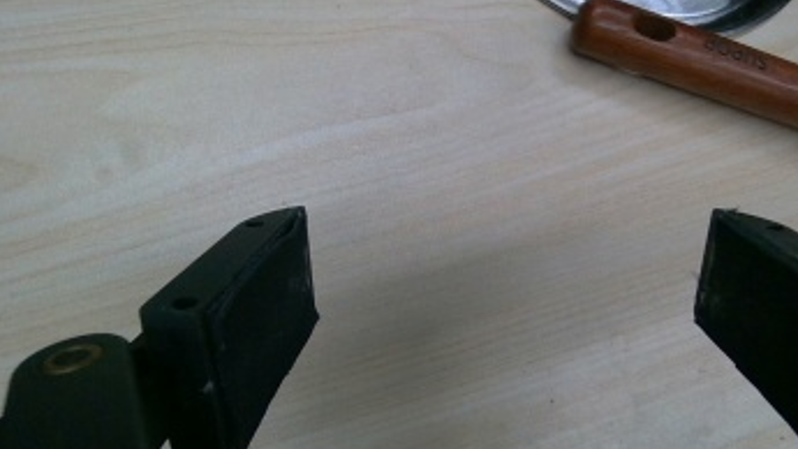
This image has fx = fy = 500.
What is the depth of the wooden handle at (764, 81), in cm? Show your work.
Physical size ≈ 1.7 cm
Edges: (754, 111), (773, 57)
Size in the image = sqrt((773 - 754)^2 + (111 - 57)^2) = 57 px
Distance from the camera = focal length * physical size / size in the image = 500 * 1.7 / 57 = 14.9 cm
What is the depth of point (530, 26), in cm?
16.8
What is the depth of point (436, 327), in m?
0.145
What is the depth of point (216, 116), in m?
0.147
